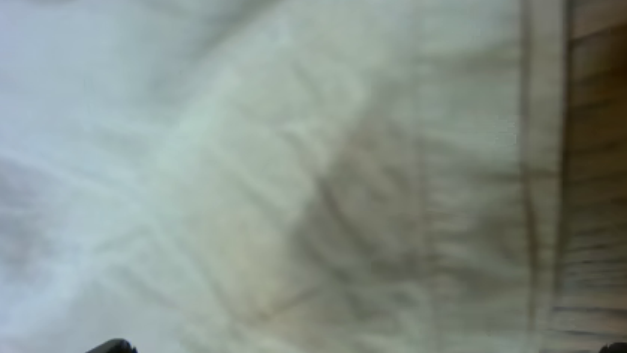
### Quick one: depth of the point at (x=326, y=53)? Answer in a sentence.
In camera coordinates, the point at (x=326, y=53) has a depth of 15.9 cm.

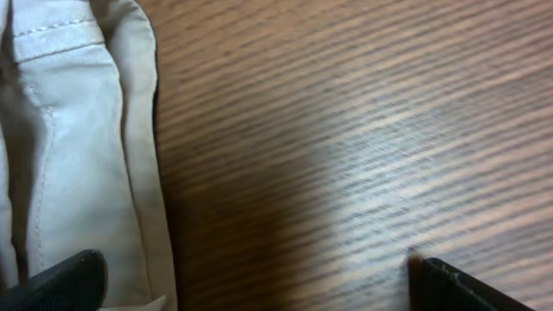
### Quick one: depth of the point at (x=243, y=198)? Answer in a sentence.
In camera coordinates, the point at (x=243, y=198) has a depth of 11.0 cm.

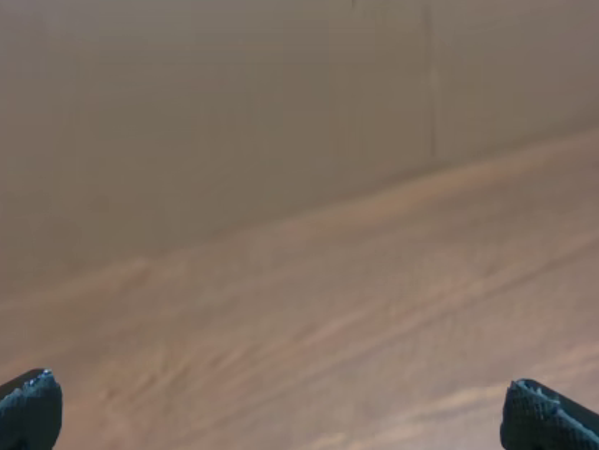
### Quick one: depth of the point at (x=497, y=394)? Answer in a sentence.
In camera coordinates, the point at (x=497, y=394) has a depth of 31.6 cm.

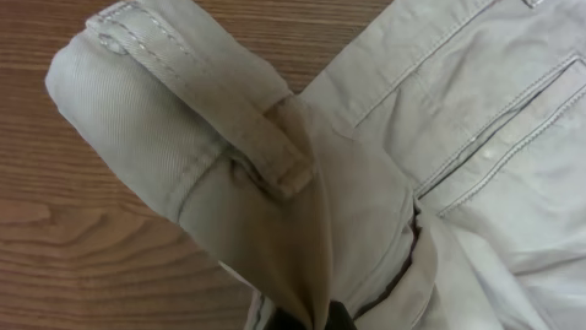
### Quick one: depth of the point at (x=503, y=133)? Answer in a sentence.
In camera coordinates, the point at (x=503, y=133) has a depth of 24.0 cm.

